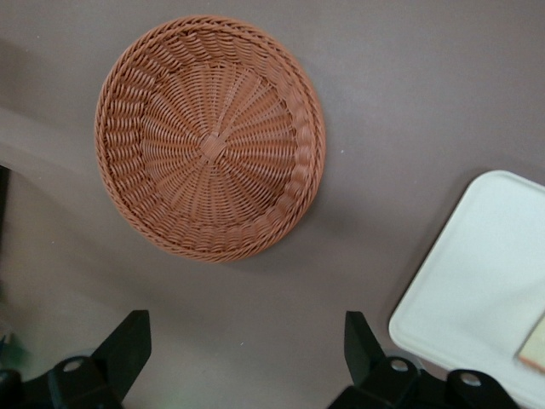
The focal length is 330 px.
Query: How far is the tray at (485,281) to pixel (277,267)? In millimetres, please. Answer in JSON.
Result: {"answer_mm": 274}
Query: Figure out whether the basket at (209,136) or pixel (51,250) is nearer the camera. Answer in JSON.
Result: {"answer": "basket at (209,136)"}
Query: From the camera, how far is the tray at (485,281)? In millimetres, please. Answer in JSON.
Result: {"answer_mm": 424}
